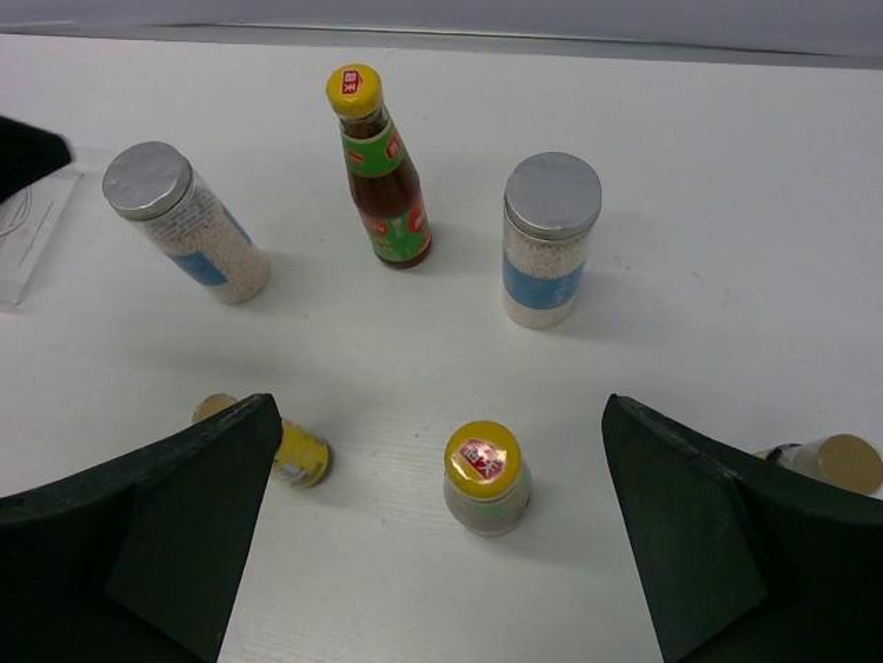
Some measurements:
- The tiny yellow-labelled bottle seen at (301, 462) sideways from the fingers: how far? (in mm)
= left by 92
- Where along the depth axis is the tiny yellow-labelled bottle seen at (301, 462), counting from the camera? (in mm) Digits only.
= 366
